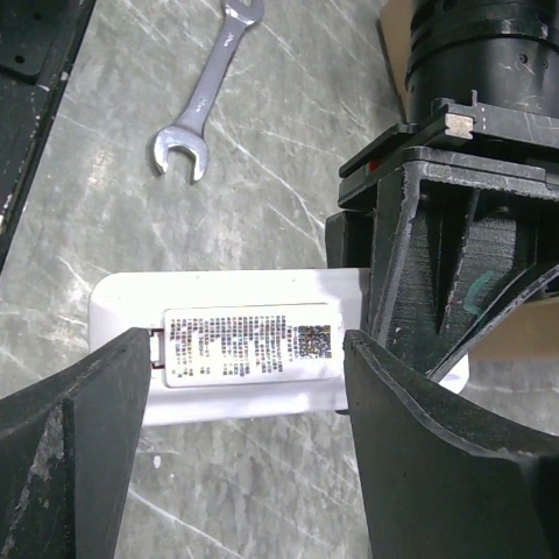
[request] how far in front of the tool tip is the silver wrench at (210, 94), along the approach
Use mm. Just the number.
[reply] 326
[request] How far do I need to slide sideways to line up with the remote control at (227, 292), in mm? Just the number. Use signs: + is left.
[reply] +6
[request] Estimate the distance between the camera and the remote control at (227, 292). Use mm. Just the number.
[reply] 160
[request] What is the lateral distance, with direction, from the gripper tips to the silver wrench at (210, 94), in mm? Just the number. Positive means left.
[reply] +43
